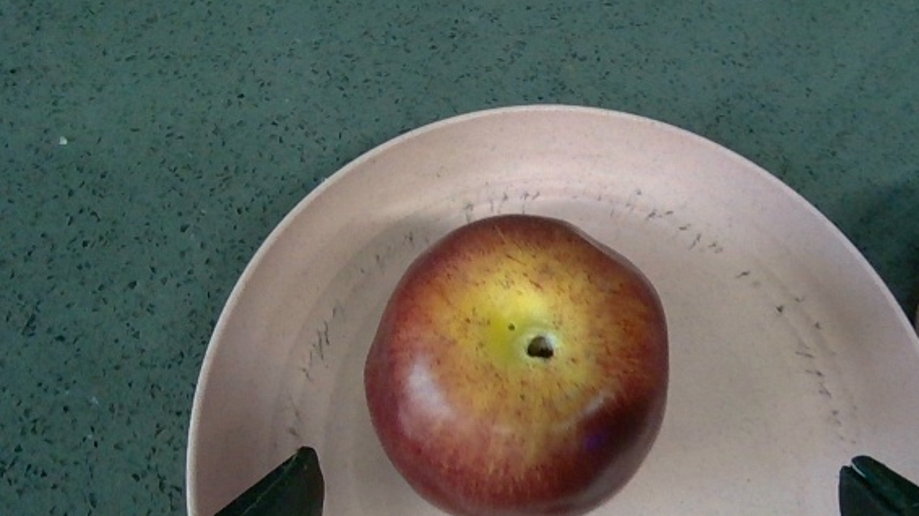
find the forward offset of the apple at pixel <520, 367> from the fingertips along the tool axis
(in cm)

3.6 centimeters

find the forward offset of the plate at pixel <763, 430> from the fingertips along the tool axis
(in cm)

9.2 centimeters

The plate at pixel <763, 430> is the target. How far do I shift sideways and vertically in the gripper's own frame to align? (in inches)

Right 2.9 inches, down 2.5 inches

